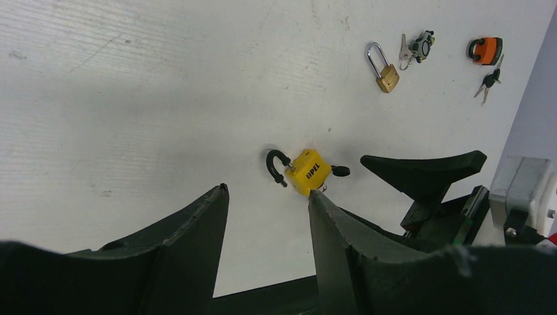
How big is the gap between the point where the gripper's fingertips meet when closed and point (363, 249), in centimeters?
8.3

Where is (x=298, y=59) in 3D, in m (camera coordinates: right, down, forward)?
(0.024, -0.113, 0.316)

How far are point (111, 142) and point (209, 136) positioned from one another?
8.7 centimetres

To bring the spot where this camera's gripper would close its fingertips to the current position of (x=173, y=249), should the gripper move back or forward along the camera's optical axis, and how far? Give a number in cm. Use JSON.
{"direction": "back", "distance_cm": 7.4}

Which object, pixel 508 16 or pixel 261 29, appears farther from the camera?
pixel 508 16

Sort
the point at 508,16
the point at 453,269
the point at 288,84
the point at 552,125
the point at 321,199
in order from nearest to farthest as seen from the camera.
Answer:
the point at 453,269 < the point at 321,199 < the point at 288,84 < the point at 508,16 < the point at 552,125

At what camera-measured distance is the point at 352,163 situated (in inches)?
16.11

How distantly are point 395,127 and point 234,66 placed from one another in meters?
0.277

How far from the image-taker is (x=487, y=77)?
53.7 centimetres

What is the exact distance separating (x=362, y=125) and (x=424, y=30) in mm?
171

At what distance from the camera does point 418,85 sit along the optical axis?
0.440 metres

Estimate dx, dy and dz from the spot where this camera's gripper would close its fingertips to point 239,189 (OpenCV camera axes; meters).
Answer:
(-0.037, 0.016, 0.173)

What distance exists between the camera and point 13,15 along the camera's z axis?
191 millimetres

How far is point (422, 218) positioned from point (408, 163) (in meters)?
0.059

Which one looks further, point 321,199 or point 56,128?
point 56,128

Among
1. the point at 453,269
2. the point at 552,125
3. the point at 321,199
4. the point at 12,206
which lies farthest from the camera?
the point at 552,125

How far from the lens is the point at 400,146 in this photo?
1.504 feet

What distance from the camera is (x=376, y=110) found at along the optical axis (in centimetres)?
40.4

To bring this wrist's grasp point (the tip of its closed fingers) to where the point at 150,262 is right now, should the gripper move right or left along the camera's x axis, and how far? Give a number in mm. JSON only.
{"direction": "left", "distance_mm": 23}

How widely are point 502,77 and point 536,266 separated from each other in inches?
28.49

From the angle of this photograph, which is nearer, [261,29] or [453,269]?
[453,269]

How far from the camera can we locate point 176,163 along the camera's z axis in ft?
0.907

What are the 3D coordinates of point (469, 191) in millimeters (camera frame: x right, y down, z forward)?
(441, 69, 643)

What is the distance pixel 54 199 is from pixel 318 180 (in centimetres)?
25.8

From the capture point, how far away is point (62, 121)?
220 mm

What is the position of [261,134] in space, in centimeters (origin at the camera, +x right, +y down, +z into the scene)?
(-1.8, -2.9, 31.7)

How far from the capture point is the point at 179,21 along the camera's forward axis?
0.798ft
